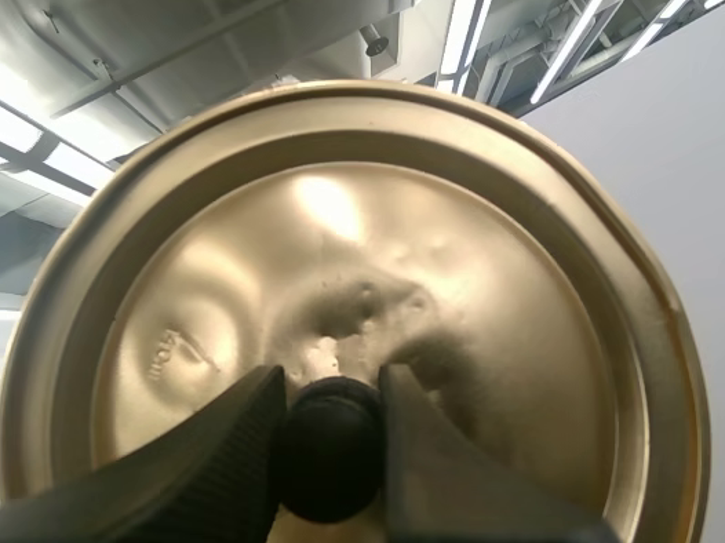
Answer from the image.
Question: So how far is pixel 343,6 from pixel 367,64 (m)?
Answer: 0.3 meters.

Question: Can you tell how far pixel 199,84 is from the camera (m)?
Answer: 1.4 meters.

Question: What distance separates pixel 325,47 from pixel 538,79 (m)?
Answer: 1.1 meters.

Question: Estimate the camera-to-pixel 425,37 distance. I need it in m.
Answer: 1.7 meters.

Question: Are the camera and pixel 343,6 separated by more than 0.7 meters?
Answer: Yes.

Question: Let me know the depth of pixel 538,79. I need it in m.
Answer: 2.1 meters.

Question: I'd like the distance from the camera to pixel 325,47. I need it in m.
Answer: 1.4 meters.

